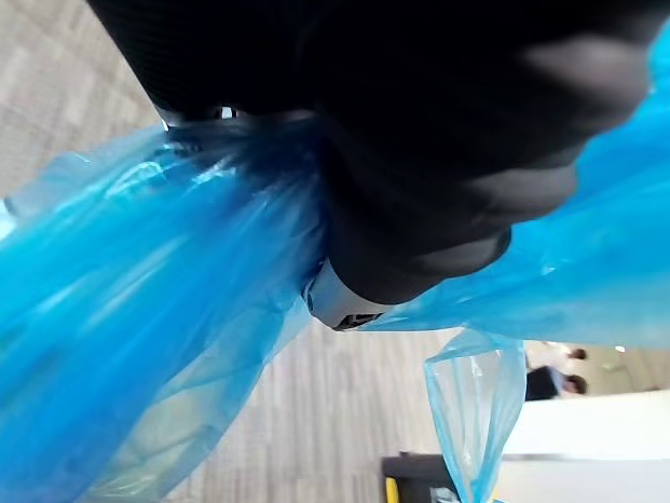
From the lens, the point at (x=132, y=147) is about 8.8 cm away.
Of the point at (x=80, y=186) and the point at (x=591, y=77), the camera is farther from the point at (x=80, y=186).
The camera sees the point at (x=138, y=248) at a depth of 8.5 cm.
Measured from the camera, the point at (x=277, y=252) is 9.5 cm away.
